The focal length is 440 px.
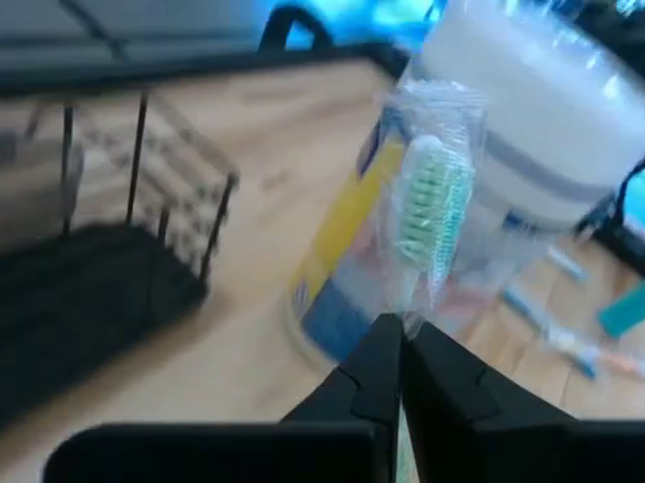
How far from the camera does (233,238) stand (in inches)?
12.97

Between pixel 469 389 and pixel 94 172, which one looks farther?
pixel 94 172

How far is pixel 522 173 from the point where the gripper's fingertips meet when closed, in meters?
0.087

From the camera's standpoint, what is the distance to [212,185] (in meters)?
0.360

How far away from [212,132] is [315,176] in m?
0.101

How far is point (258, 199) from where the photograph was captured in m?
0.370

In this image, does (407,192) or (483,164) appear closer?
(407,192)

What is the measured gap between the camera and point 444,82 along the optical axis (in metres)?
0.163

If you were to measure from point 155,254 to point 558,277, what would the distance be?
1.360 ft

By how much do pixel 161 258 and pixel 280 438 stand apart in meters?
0.259

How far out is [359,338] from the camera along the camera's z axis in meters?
0.244

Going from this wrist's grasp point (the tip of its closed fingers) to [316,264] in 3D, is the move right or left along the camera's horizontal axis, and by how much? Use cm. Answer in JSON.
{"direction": "left", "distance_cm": 2.3}

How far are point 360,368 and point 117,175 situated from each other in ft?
1.011

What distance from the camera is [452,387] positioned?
0.066 metres

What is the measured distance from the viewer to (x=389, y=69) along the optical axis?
2.200ft

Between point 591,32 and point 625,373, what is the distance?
1.103 feet

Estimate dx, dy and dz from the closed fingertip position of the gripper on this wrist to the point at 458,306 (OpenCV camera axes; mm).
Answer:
(48, 12, 103)

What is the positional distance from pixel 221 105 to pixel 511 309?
34.6 centimetres

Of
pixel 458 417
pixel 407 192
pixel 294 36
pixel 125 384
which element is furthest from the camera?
pixel 294 36

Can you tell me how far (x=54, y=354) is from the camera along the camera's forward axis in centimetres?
21.6

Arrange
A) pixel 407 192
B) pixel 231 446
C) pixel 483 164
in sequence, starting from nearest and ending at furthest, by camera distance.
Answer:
pixel 231 446, pixel 407 192, pixel 483 164

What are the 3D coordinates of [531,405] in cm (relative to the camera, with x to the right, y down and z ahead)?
(3.0, 2.3, 5.9)

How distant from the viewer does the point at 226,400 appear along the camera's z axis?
0.812ft

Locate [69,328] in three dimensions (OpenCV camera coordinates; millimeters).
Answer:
(-125, 43, 226)

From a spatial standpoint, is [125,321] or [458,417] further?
[125,321]

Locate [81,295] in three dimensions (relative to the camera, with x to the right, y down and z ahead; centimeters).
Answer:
(-12.5, 2.9, 23.7)

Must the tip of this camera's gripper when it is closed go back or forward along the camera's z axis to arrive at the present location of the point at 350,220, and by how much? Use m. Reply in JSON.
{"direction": "forward", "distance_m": 0.117}
